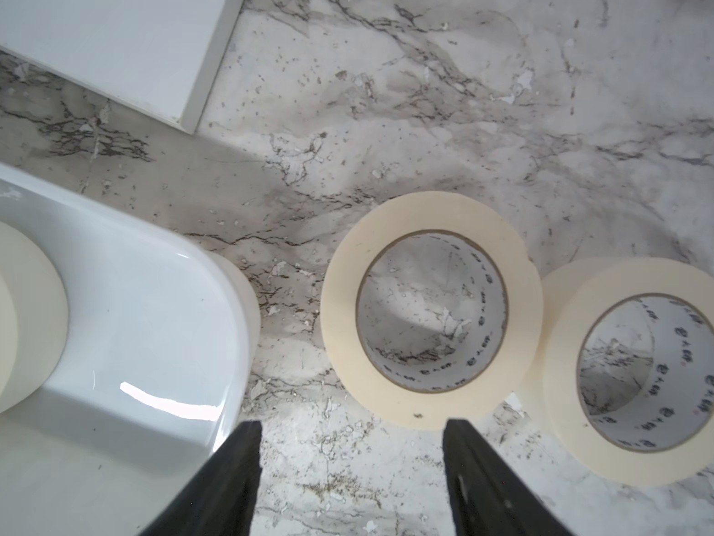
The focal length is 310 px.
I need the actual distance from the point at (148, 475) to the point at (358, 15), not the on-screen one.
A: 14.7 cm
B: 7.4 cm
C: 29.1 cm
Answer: C
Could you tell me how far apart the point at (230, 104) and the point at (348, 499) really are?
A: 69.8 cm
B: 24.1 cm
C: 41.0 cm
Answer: B
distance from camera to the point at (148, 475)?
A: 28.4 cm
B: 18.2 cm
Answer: B
